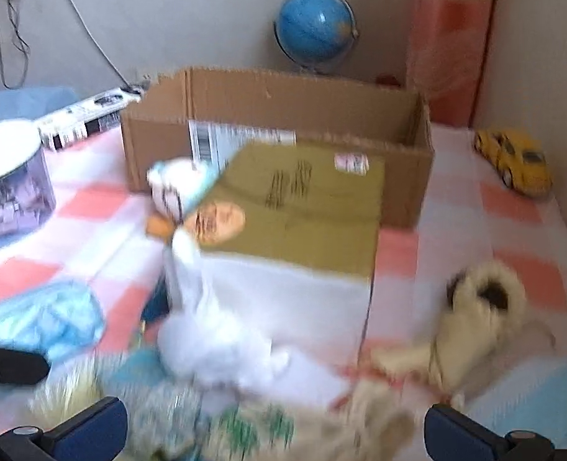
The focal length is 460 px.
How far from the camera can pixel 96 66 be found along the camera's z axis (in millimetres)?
1460

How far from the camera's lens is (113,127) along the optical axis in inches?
19.71

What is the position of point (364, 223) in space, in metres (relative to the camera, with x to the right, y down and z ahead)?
(0.040, -0.004, 0.228)

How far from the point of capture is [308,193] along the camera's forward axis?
0.816ft

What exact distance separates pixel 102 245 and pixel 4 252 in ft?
0.272

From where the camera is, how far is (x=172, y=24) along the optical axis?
1332 millimetres

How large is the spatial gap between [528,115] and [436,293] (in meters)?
0.383

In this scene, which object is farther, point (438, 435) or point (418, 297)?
point (418, 297)

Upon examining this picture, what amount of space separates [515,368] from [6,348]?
0.218 m

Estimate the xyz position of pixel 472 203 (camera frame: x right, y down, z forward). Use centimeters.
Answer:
(16.0, -2.6, 37.4)

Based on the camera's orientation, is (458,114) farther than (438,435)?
Yes

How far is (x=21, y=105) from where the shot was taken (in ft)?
2.751

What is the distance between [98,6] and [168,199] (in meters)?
1.378

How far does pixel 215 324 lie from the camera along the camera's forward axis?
189 mm

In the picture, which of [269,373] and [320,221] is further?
[320,221]

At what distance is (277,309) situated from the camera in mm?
209

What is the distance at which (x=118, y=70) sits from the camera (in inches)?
57.27

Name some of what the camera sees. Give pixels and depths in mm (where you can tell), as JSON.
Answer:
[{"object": "gold tissue pack", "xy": [299, 207], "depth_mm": 236}, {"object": "cream drawstring pouch", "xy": [342, 431]}]
